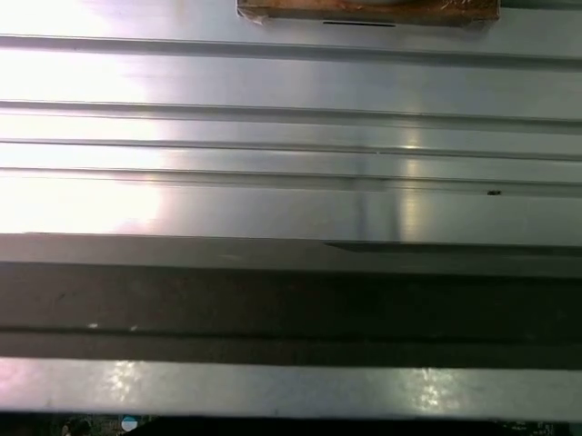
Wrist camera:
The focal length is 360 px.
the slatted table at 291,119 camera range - 22.2 centimeters
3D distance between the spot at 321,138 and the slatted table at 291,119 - 2.2 centimeters
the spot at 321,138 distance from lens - 22.3 centimeters
